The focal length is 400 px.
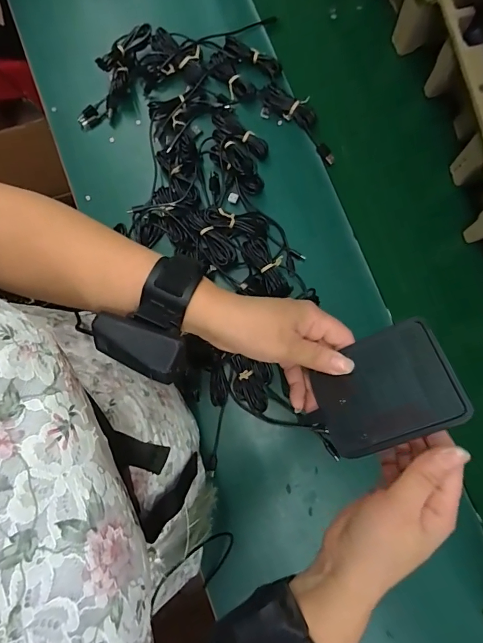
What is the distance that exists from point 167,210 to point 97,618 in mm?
464

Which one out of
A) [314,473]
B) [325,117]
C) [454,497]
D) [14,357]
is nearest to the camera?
[14,357]

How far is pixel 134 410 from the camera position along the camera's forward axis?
1.038 feet

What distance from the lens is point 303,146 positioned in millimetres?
568

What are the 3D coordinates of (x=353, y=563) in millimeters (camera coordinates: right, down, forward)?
(72, 155, 257)

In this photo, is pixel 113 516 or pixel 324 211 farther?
pixel 324 211

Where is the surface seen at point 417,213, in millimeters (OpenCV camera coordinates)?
(278, -172, 634)

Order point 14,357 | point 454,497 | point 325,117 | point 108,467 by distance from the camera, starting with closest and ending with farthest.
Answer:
1. point 14,357
2. point 108,467
3. point 454,497
4. point 325,117

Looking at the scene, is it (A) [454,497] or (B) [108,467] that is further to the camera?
(A) [454,497]

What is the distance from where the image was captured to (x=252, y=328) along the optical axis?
0.954 feet

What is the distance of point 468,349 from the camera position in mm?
605

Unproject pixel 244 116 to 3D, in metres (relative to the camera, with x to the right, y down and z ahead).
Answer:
(0.004, -0.297, 0.581)

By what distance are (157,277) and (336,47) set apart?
22.17 inches

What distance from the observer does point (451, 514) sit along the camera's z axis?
0.883 ft

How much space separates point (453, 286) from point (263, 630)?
1.743 ft

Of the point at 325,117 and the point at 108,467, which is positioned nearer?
the point at 108,467

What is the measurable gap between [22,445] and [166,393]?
195 millimetres

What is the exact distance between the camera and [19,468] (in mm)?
172

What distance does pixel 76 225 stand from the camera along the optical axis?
0.959 feet

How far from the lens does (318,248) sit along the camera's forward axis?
1.857 feet

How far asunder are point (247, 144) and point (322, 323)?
1.168ft

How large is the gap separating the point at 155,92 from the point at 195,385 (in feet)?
1.416

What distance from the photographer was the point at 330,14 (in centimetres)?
60.6
